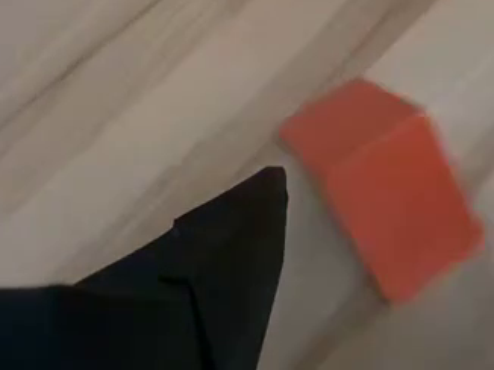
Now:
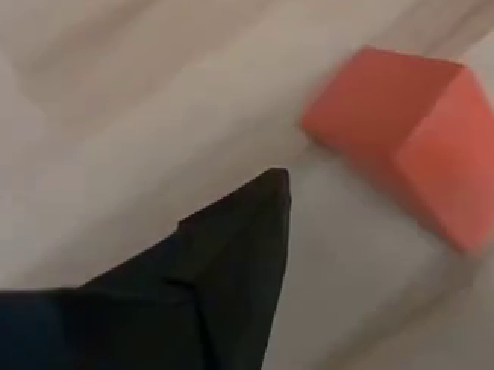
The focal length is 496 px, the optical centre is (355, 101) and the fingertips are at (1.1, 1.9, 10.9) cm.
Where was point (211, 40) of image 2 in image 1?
[143, 86]
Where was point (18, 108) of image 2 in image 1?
out of view
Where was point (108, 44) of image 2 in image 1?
[44, 107]
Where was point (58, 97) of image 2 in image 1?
out of view
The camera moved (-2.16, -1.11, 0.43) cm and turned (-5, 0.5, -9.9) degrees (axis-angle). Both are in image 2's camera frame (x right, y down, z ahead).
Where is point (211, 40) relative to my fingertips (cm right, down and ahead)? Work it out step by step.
Same point in image 1: (143, 86)
Lens distortion: small
Corrected for the turn = (143, 86) rotated by (5, -0.5, 9.9) degrees = (145, 5)
Shift in x = 145 − 211 = -66 px
Pixels from centre = 145 − 355 = -210 px
Depth = (focal length × move right − pixels from centre × move ahead) / shift = (496 × (-2.16) − (-210) × 0.43) / (-66) = (-1071.36 − (-90.3)) / (-66) = -981.06 / (-66) = 14.9 cm
Right of the camera = (x − centre x) × depth / focal length = (211 − 355) × 14.9 / 496 = -4.3 cm
Down from the camera = (y − centre y) × depth / focal length = (40 − 101) × 14.9 / 496 = -1.8 cm
From the fingertips = (right, down, depth) − fingertips = (-4.3, -1.8, 14.9) − (1.1, 1.9, 10.9) = (-5.4, -3.7, 4.0) cm
If I closed now, would that point be between the fingertips? no
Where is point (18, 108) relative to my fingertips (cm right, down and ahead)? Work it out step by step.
Same point in image 1: out of view, so can't triangulate
Depth by eye ≈ 13.6 cm
Right of the camera = (x − centre x) × depth / focal length = (18 − 355) × 13.6 / 496 = -9.2 cm
Down from the camera = (y − centre y) × depth / focal length = (108 − 101) × 13.6 / 496 = 0.2 cm
From the fingertips = (right, down, depth) − fingertips = (-9.2, 0.2, 13.6) − (1.1, 1.9, 10.9) = (-10.3, -1.7, 2.7) cm
If I closed now, would that point be between the fingertips? no
